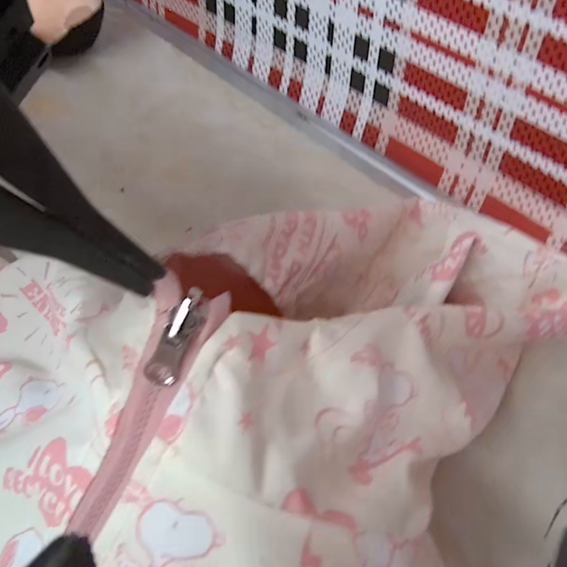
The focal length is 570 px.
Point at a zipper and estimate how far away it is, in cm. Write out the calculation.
Position in the image: (187, 321)
Edges: (113, 507), (195, 289)
Apparent size = √((195 − 113)² + (507 − 289)²) = 233 px
Real size ≈ 8.8 cm
Depth = focal length × real size ÷ apparent size = 570 × 8.8 ÷ 233 = 21.5 cm
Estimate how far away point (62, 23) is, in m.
0.55
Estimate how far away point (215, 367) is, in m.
0.22
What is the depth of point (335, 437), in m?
0.24
